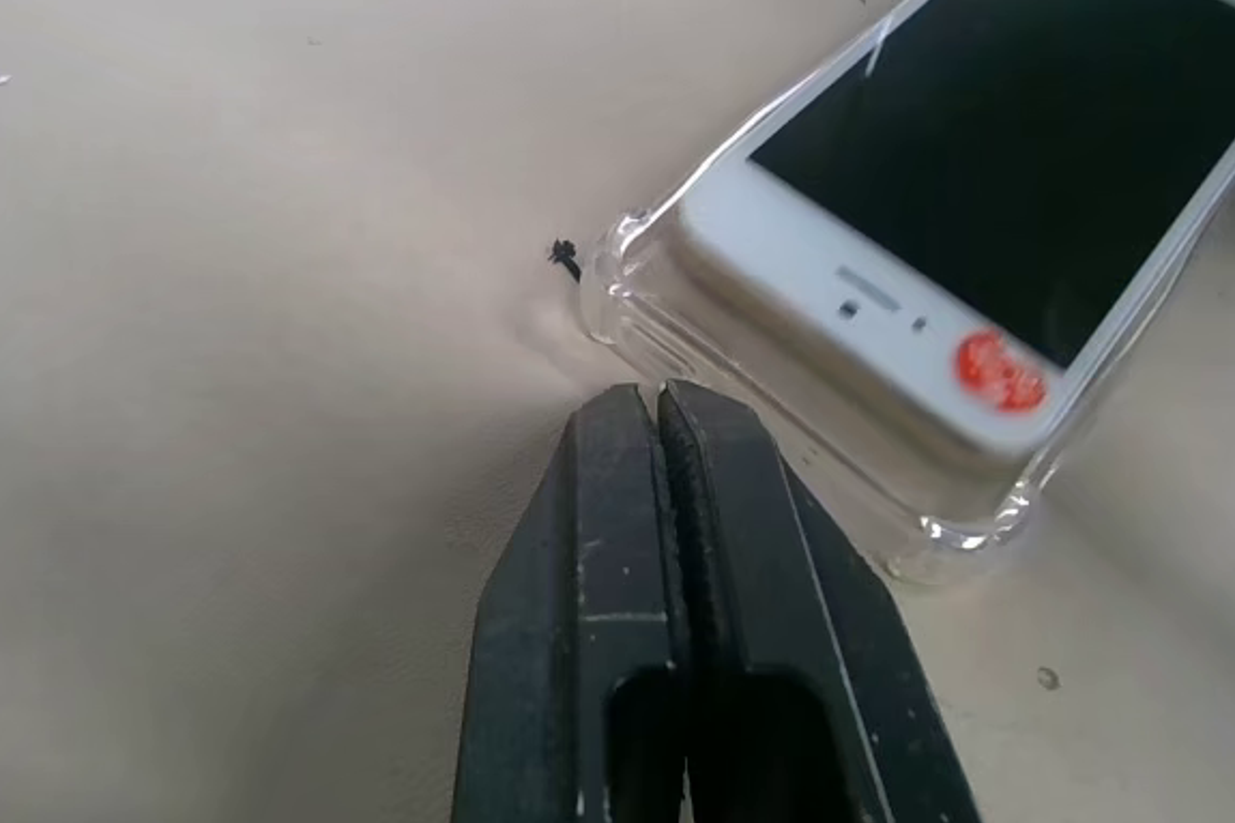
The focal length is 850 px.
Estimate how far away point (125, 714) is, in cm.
8.1
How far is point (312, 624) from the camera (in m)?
0.087
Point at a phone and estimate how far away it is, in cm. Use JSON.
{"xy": [991, 261], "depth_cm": 10.9}
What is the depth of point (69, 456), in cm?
9.5
